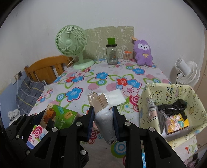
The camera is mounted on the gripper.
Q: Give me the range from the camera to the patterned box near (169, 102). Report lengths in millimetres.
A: 188 millimetres
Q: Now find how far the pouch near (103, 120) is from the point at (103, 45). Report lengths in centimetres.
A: 62.1 centimetres
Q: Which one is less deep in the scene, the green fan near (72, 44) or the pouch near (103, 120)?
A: The pouch
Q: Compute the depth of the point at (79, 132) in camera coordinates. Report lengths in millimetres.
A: 68 millimetres
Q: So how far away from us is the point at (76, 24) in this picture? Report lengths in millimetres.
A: 475 millimetres
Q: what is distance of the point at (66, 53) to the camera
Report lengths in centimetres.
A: 44.3 centimetres
